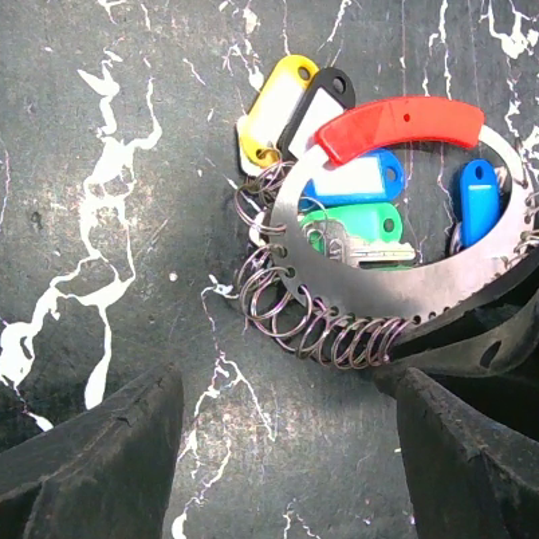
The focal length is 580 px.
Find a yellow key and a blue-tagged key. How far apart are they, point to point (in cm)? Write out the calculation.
Yellow key: at (284, 87), depth ≈ 22.1 cm
Blue-tagged key: at (368, 181), depth ≈ 22.9 cm
Offset across the image ≈ 4.7 cm
Depth offset = 22.9 - 22.1 = 0.8 cm
Straight-line distance = √(offset across the image² + depth offset²) = √(4.7² + 0.8²) = 4.8 cm
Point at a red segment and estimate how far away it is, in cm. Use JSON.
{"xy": [396, 121], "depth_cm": 22.8}
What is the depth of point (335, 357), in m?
0.233
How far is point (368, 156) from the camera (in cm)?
23.0
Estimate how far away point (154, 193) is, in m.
0.205
